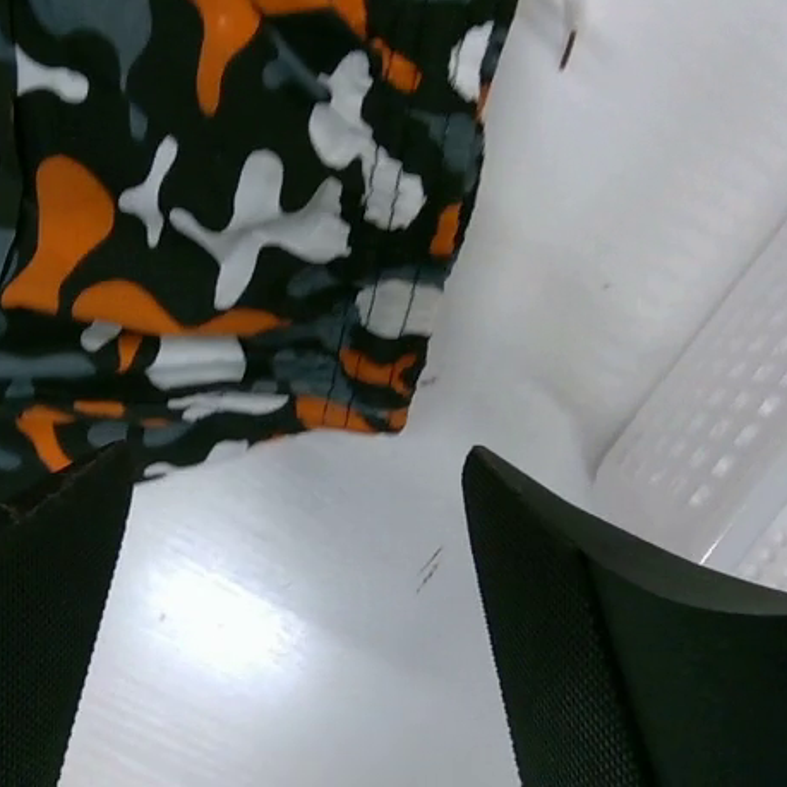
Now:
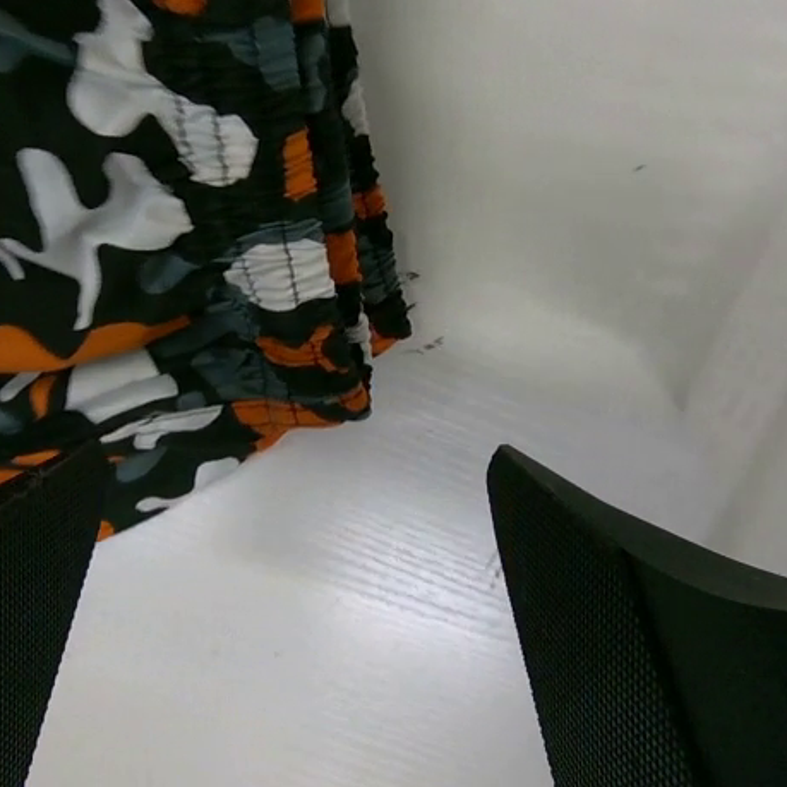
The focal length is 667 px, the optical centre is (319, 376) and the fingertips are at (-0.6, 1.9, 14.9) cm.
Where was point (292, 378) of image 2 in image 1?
[360, 389]
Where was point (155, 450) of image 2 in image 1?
[194, 423]
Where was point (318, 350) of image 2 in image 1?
[396, 374]
